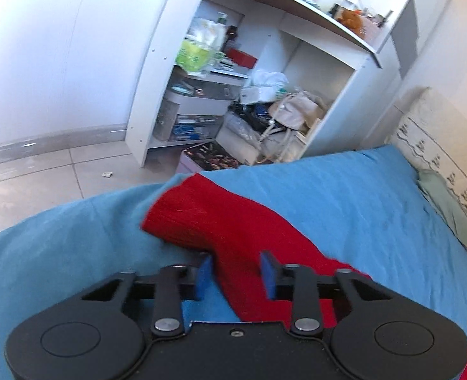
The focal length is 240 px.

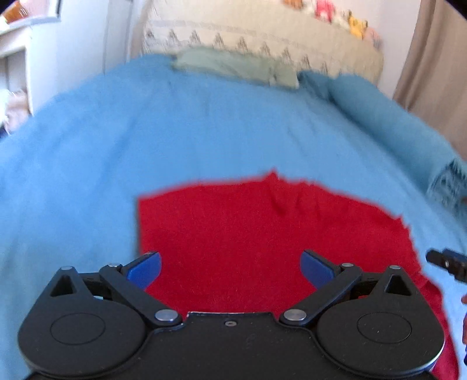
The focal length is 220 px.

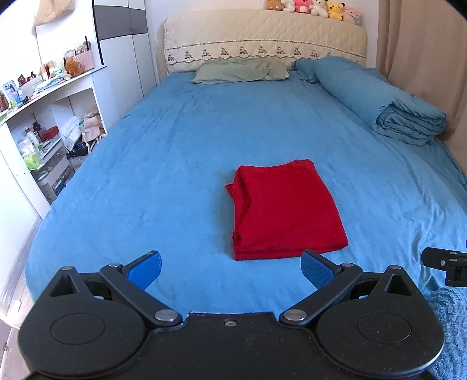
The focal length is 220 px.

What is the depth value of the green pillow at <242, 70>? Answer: 127.4 centimetres
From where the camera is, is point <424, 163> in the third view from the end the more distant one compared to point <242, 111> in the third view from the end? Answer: yes
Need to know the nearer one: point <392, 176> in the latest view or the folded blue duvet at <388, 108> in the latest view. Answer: point <392, 176> in the latest view
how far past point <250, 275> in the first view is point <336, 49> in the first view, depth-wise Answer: 44.6 centimetres
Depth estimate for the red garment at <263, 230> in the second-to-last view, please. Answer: 25.5 centimetres
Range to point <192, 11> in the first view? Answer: 51.3 centimetres
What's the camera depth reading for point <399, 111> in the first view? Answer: 126.2 centimetres
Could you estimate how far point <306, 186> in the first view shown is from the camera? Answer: 30.0 centimetres
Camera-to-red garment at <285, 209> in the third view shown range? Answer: 45.2 centimetres
